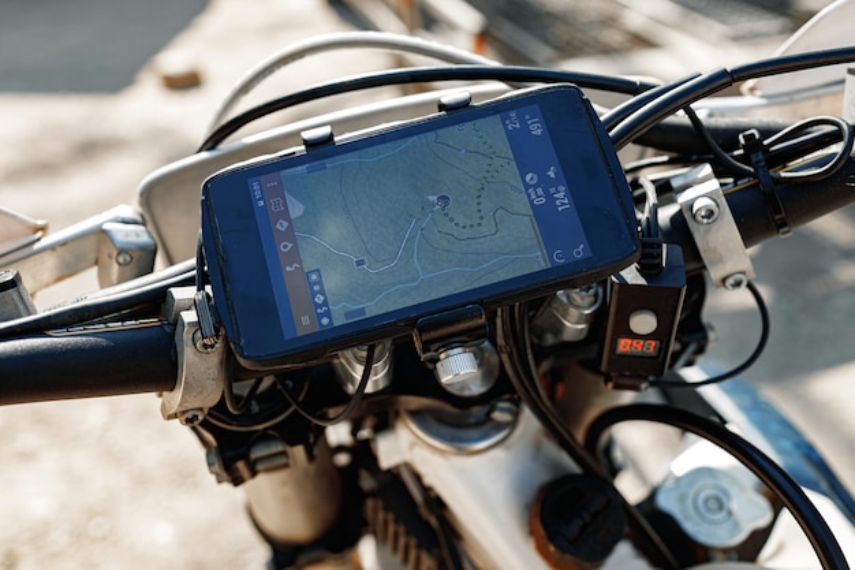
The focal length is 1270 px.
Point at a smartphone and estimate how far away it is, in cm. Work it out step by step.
Position in the image: (415, 224)
Endpoints: (211, 278), (620, 171)
Span in the image = sqrt((620 - 211)**2 + (278 - 171)**2) = 423 px
Real span ~ 15.7 cm
Distance = focal length * real span / span in the image = 1270 * 15.7 / 423 = 47.1 cm
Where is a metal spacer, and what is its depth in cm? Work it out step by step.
Position in the image: (713, 227)
Endpoints: (691, 170), (734, 287)
Span in the image = sqrt((734 - 691)**2 + (287 - 170)**2) = 125 px
Real span ~ 4.9 cm
Distance = focal length * real span / span in the image = 1270 * 4.9 / 125 = 49.8 cm
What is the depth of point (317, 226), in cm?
46.7
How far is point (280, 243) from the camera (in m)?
0.466
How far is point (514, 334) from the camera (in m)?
0.508
